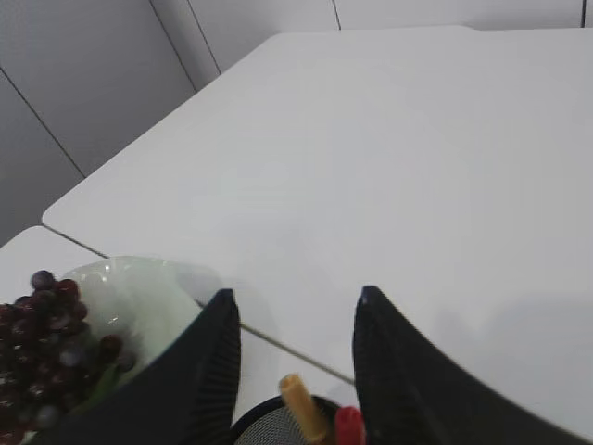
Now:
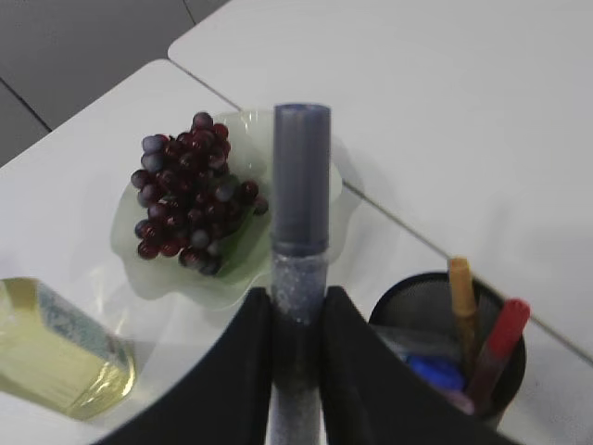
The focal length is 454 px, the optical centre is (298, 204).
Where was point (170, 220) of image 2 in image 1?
[6, 402]
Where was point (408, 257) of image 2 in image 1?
hidden
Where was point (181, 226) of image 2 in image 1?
[19, 406]
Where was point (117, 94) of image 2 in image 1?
out of view
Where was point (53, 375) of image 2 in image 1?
out of view
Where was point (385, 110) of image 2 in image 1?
[257, 231]
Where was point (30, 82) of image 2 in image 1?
out of view
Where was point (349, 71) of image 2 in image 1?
[221, 201]
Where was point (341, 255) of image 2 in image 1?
hidden
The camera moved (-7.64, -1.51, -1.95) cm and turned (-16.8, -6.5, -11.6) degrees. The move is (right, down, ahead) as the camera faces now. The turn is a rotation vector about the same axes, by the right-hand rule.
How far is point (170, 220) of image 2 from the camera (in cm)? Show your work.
Same point in image 1: (6, 402)
Lens distortion: small
Corrected for the turn = (6, 402) rotated by (16.8, 6.5, 11.6) degrees = (72, 202)
Shift in x = 72 - 170 = -98 px
Pixels from centre = 72 - 298 = -226 px
Depth = (focal length * move right - pixels from centre * move ahead) / shift = (454 * (-7.64) - (-226) * (-1.95)) / (-98) = (-3468.56 - 440.7) / (-98) = -3909.26 / (-98) = 39.9 cm
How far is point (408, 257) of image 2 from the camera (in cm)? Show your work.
Same point in image 1: hidden, so can't triangulate
Estimated depth ~ 39.6 cm
